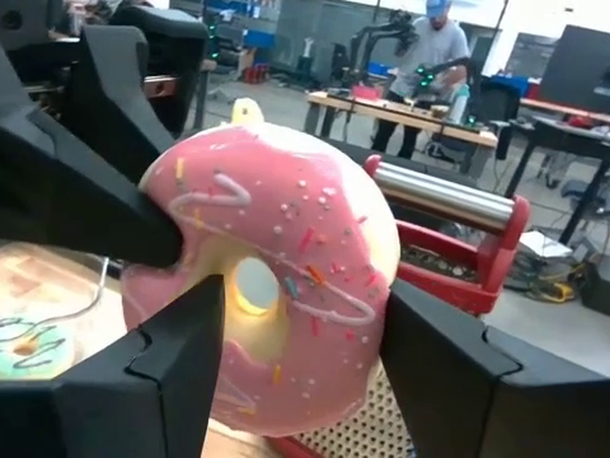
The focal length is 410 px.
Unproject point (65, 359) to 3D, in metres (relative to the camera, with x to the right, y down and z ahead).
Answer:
(-0.218, 0.119, 0.357)

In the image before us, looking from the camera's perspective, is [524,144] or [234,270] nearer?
[234,270]

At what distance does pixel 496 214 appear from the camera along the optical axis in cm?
27.4

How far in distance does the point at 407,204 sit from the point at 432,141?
3.532 meters

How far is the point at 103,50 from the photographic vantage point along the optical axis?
13.1 centimetres

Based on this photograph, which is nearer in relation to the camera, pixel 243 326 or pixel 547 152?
pixel 243 326

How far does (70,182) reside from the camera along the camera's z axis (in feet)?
0.322

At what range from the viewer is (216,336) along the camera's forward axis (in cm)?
9.2

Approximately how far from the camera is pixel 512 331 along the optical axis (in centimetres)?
246.0

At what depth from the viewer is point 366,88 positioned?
3258mm

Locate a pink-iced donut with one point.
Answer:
(263, 280)

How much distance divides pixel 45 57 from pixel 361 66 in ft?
11.941

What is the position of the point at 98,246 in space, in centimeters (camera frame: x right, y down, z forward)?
(-5.5, 0.5, 10.5)

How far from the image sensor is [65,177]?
9.8 cm

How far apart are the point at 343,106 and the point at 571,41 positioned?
59.38 inches

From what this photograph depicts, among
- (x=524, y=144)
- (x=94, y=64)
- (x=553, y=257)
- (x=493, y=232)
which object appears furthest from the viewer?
(x=524, y=144)

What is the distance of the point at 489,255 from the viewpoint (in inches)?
10.98

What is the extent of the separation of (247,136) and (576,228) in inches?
162.48
